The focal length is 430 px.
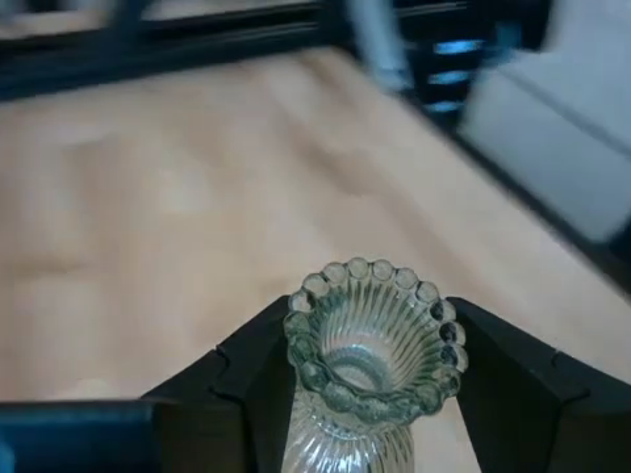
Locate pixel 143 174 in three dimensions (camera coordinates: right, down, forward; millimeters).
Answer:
(-143, -52, 362)

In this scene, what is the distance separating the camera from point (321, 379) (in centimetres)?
9.6

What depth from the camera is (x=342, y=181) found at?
358mm

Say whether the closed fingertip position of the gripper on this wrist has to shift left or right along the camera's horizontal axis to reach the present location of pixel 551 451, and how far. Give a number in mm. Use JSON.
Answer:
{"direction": "right", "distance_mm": 20}

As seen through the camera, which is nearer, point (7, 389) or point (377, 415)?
point (377, 415)

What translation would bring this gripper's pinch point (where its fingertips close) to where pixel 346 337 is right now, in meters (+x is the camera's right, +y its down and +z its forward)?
(-0.006, 0.007, 0.007)

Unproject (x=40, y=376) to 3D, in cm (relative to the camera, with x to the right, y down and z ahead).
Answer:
(-14.7, 7.5, 23.0)

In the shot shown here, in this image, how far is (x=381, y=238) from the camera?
308 millimetres

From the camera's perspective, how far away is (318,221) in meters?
0.321

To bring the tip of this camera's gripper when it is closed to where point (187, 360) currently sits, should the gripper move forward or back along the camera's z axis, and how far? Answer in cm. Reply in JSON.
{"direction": "forward", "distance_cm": 12.8}

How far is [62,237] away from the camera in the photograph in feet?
1.006

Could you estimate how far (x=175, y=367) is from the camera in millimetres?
234

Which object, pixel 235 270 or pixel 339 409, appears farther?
pixel 235 270

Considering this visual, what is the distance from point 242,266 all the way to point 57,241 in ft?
0.438

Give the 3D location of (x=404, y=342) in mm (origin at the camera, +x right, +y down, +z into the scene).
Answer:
(23, 27, 109)

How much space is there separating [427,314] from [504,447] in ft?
0.116

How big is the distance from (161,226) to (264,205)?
7.8 centimetres

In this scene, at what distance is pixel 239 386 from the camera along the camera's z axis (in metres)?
0.062

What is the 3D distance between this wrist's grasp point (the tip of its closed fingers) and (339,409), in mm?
25

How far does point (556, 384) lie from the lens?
0.061 m

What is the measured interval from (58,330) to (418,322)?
23.0cm

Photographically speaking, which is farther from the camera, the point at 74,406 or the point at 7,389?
the point at 7,389

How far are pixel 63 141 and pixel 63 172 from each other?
0.052 metres

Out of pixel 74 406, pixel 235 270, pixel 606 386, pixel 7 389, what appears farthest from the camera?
pixel 235 270

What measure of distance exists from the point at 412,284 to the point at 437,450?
0.448ft

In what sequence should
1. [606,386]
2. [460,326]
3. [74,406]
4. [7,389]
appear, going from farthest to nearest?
[7,389] > [460,326] > [606,386] > [74,406]

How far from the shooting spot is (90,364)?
0.772 ft
